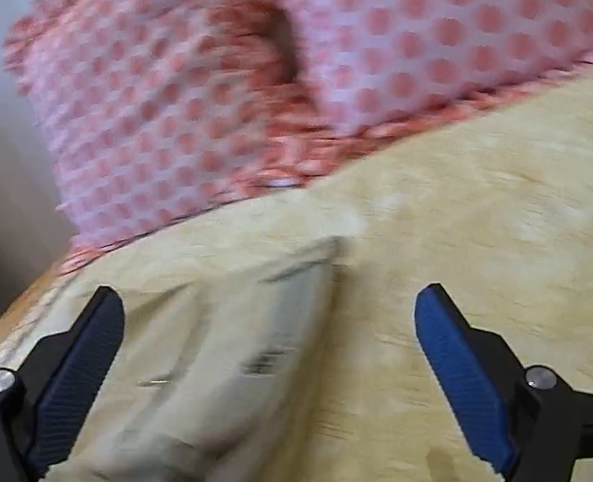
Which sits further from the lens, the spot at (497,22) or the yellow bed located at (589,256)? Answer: It's the spot at (497,22).
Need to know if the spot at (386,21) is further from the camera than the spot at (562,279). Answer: Yes
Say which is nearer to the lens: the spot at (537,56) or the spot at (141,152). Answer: The nearer one is the spot at (537,56).
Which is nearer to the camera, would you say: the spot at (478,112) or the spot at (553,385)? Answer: The spot at (553,385) is the nearer one.
